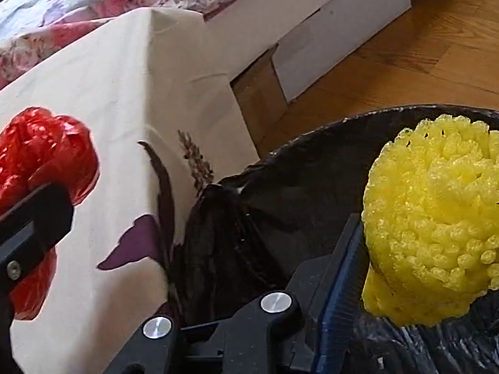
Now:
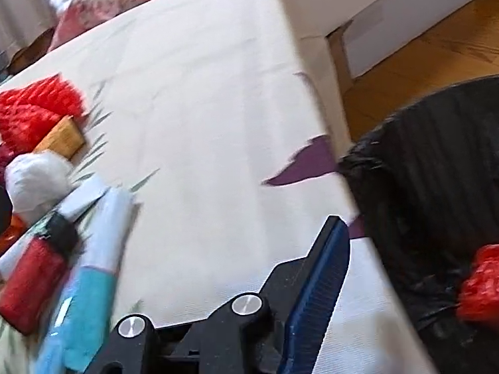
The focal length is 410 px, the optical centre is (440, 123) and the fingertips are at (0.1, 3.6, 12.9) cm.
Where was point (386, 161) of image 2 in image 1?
[253, 212]
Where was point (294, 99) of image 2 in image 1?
[132, 172]
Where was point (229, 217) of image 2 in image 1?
[72, 301]
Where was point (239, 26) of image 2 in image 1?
[108, 86]
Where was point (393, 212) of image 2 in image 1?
[256, 268]
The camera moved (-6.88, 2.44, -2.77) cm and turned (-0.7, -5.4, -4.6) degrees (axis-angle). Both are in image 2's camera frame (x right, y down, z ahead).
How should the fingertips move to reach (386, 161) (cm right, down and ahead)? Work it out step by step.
In image 1: (253, 212)
Lens distortion: too large to triangulate
Estimated depth ≈ 30.0 cm
Right of the camera = (x − centre x) × depth / focal length = (386 − 440) × 30.0 / 410 = -4.0 cm
Down from the camera = (y − centre y) × depth / focal length = (161 − 123) × 30.0 / 410 = 2.8 cm
From the fingertips = (right, down, depth) − fingertips = (-4.0, 2.8, 30.0) − (0.1, 3.6, 12.9) = (-4.1, -0.8, 17.1) cm
Between the fingers? no
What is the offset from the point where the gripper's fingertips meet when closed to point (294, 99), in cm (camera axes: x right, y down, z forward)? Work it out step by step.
In image 1: (132, 172)
Lens distortion: too large to triangulate
Estimated depth ≈ 21.3 cm
Right of the camera ≈ -8.0 cm
Down from the camera ≈ -1.4 cm
From the fingertips = (right, down, depth) − fingertips = (-8.0, -1.4, 21.3) − (0.1, 3.6, 12.9) = (-8.1, -5.0, 8.4) cm
Between the fingers? no
